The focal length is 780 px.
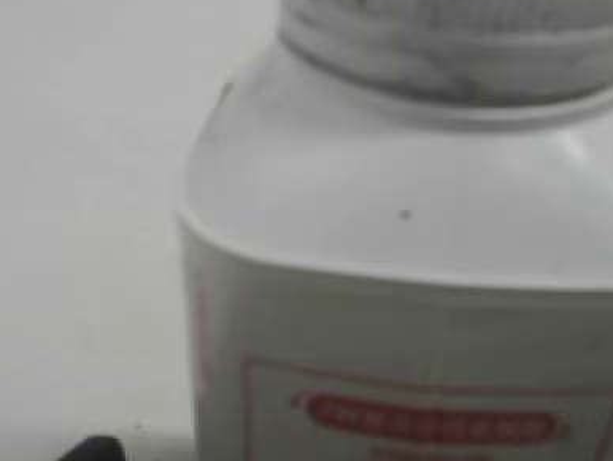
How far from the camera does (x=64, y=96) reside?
0.984 ft

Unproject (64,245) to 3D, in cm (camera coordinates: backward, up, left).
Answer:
(-22.1, -0.4, 6.6)

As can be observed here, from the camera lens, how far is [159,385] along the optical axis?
7.16 inches

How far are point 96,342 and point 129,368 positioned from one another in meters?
0.011

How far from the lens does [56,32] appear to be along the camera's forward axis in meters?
0.350

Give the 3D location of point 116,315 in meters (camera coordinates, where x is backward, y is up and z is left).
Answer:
(-0.199, -0.021, 0.047)

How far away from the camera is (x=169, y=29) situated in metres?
0.363

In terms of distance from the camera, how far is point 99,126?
28.3 cm

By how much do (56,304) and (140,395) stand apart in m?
0.038

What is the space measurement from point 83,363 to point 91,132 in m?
0.117

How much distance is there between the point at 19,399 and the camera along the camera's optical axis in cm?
17.1

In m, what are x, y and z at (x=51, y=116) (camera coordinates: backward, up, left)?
(-0.286, 0.040, 0.089)

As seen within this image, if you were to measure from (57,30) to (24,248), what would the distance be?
16.4cm

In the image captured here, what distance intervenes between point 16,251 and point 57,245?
1.0cm

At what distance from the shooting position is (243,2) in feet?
1.317

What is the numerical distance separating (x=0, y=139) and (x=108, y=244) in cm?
7.3

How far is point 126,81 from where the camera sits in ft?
1.034

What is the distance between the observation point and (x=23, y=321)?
0.192m
